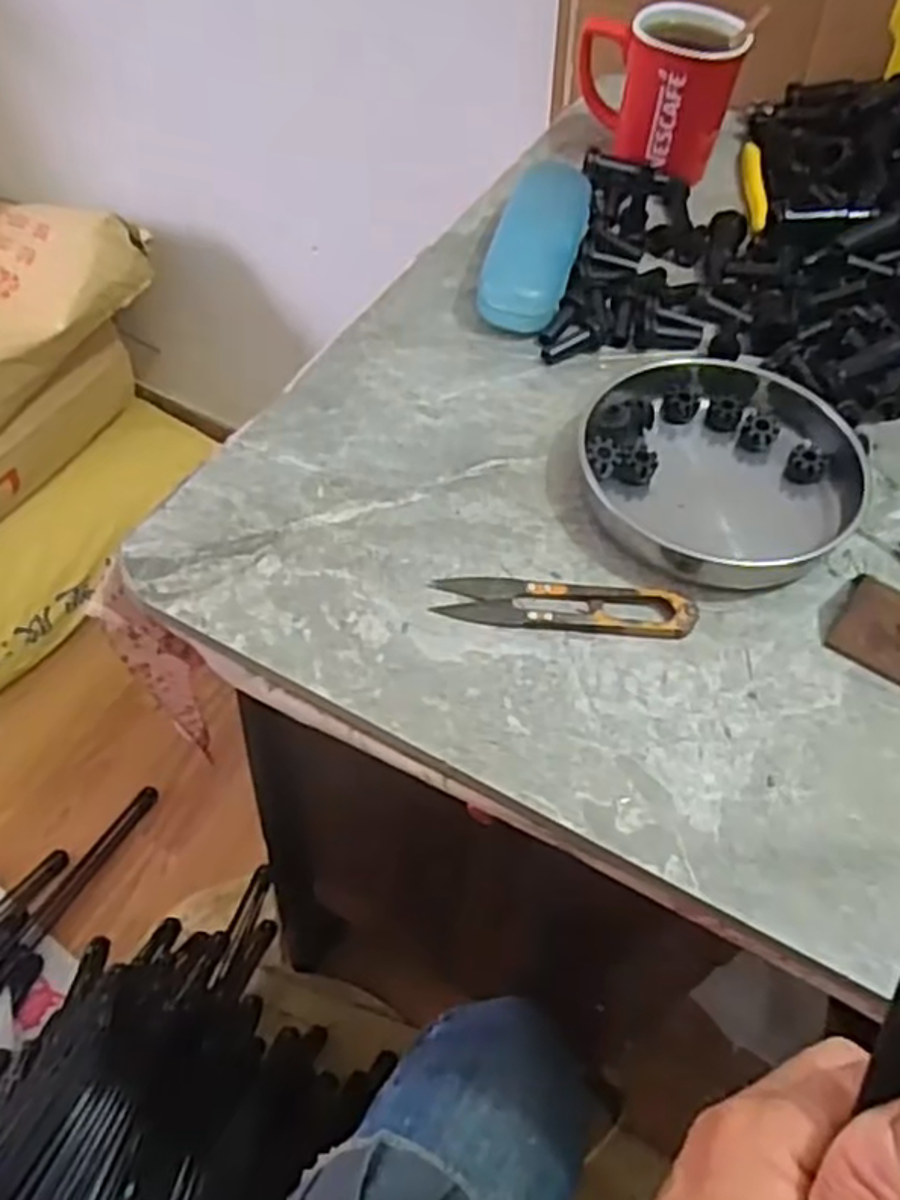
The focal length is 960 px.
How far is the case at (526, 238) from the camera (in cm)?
58.2
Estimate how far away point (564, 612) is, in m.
0.427
